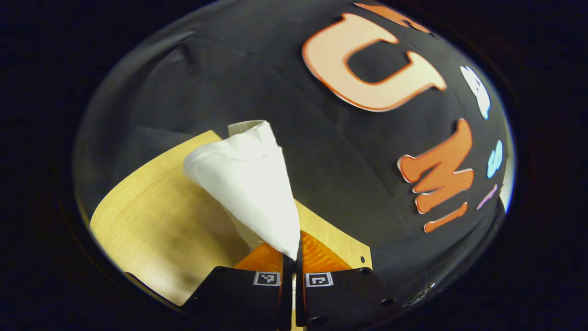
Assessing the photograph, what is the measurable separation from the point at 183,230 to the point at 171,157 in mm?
222

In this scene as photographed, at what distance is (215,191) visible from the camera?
114mm

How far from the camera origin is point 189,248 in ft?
0.652

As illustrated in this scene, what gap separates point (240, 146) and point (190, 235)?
10.26 inches

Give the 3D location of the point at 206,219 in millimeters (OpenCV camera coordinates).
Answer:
(-201, 134, 278)

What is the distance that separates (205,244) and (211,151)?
0.260m

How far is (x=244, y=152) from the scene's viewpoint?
141 millimetres

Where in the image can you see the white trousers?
(248, 184)

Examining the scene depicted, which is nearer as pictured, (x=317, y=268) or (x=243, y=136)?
(x=317, y=268)

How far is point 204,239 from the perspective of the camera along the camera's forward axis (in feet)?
0.793

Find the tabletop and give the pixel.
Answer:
(156,230)

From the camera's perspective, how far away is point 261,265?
8.1cm

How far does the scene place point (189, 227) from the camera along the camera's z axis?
0.761ft

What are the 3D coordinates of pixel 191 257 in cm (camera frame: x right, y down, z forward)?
(-20.1, 19.9, 18.4)

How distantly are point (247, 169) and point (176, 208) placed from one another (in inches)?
10.08

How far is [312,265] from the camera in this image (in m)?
0.079

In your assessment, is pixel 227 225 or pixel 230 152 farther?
pixel 227 225

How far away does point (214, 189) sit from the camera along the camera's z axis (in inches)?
4.48
